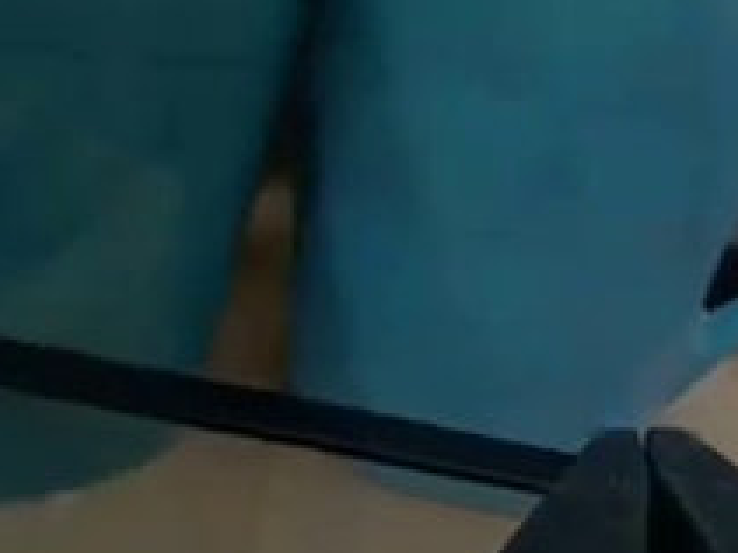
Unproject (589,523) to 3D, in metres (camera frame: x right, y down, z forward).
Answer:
(0.016, 0.018, 0.081)

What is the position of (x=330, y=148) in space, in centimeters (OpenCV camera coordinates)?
(-0.6, -2.1, 19.5)

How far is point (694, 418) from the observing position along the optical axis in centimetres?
60.6

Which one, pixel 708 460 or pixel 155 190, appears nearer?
pixel 708 460

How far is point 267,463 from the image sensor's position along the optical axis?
0.20m

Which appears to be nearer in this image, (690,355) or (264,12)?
(264,12)

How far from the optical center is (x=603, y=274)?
0.18 m

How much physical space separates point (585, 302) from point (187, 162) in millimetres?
66

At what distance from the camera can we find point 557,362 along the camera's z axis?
0.624 ft

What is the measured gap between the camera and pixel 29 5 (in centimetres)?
15.4

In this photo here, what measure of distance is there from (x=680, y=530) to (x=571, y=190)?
9.7 cm

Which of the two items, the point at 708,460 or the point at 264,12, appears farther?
the point at 264,12

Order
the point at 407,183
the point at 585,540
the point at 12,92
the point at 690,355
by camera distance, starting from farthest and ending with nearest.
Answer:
the point at 690,355 → the point at 407,183 → the point at 12,92 → the point at 585,540

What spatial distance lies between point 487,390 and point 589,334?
20 millimetres

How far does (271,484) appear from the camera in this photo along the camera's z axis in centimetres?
19.1

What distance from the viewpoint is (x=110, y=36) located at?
0.522 feet

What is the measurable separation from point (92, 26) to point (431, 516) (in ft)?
0.30

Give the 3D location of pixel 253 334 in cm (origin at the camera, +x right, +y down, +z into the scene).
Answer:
(-2.1, 1.1, 22.2)

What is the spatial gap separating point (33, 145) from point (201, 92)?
2.4 cm

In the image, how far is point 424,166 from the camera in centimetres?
18.1

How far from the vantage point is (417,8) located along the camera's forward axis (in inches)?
6.87

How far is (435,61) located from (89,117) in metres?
0.05

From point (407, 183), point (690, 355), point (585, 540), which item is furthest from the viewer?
point (690, 355)
